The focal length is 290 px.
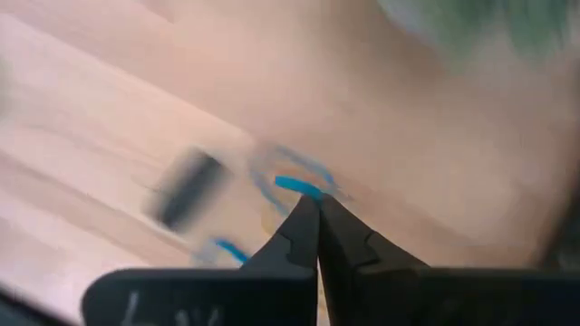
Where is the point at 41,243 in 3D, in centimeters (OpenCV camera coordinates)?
(-18.2, 5.8, 21.4)

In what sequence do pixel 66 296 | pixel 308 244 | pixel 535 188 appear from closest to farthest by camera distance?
pixel 308 244
pixel 535 188
pixel 66 296

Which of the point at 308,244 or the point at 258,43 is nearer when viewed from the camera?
the point at 308,244

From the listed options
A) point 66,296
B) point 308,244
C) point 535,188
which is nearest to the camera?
point 308,244

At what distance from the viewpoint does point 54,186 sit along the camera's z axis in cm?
21.2

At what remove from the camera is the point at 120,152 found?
20.8cm

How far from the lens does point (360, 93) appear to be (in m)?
0.197

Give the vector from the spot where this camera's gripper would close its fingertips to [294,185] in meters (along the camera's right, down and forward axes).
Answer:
(-0.007, -0.004, 0.092)

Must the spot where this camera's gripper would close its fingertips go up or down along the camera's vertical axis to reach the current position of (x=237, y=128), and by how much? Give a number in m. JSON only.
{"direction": "up", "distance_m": 0.043}

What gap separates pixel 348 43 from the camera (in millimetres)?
196

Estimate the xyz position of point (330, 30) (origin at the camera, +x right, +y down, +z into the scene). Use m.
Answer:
(0.027, -0.089, 0.197)

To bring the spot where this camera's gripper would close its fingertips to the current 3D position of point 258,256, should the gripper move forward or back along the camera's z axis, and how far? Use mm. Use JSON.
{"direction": "back", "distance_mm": 47}

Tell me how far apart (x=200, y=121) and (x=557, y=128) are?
0.237m

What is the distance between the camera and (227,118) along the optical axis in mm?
203

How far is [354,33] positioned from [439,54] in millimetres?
57

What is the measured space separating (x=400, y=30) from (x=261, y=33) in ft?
0.304

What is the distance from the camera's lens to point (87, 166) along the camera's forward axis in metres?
0.210

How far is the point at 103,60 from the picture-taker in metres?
0.207

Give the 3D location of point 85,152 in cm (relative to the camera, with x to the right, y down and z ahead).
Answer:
(-14.6, -0.8, 21.0)

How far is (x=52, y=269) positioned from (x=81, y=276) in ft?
0.074

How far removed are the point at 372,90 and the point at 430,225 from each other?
3.90 inches

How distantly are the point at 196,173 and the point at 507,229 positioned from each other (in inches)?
8.39

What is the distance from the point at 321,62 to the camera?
0.198m

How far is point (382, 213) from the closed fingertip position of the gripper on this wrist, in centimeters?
10.5

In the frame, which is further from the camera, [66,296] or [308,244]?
[66,296]

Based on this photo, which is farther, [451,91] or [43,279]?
[43,279]

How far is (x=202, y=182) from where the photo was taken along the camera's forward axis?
204mm
